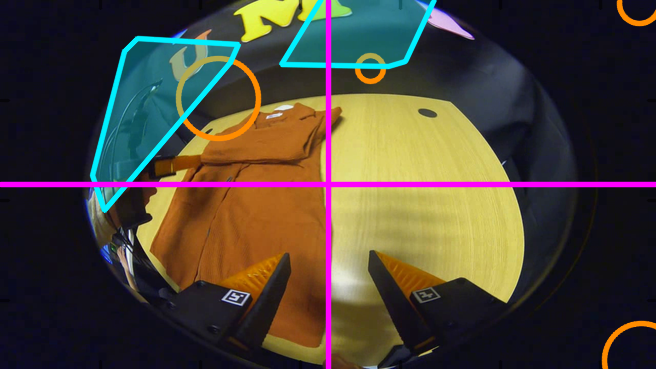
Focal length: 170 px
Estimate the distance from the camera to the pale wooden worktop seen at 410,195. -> Roughly 0.214 m.
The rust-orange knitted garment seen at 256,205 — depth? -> Roughly 0.237 m.
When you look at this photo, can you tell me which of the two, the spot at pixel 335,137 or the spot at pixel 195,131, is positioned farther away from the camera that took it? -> The spot at pixel 195,131.
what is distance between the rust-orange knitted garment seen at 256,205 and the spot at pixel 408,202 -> Roughly 0.223 m.
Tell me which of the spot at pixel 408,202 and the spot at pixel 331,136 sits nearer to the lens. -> The spot at pixel 408,202.
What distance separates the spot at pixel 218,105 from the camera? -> Roughly 0.520 m.
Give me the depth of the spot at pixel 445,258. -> Roughly 0.149 m.
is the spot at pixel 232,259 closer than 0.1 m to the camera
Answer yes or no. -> No.
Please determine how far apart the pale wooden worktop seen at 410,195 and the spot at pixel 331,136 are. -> Roughly 0.207 m.
